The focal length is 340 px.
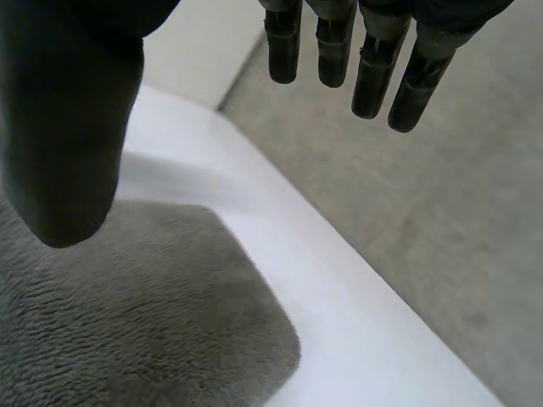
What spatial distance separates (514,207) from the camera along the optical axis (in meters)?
0.535

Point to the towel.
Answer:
(144, 321)

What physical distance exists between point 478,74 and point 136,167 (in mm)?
595

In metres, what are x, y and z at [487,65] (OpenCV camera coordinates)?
(0.377, -0.233, 0.570)

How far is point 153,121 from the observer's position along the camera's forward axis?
636 millimetres

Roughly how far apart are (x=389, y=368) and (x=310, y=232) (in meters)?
0.262

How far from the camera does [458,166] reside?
587 mm

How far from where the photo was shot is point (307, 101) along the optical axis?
2.574ft

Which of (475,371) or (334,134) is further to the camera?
(334,134)

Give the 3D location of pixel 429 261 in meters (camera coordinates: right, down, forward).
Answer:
(0.293, 0.111, 0.605)

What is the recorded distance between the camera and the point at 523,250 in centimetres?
52.4

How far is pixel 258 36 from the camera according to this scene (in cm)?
86.6

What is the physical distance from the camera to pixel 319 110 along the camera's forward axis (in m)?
0.764

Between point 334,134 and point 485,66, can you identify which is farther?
point 334,134

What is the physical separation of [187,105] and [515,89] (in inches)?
26.21

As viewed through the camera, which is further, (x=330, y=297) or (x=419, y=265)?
(x=419, y=265)

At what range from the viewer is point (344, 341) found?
448 mm

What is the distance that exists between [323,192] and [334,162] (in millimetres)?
69
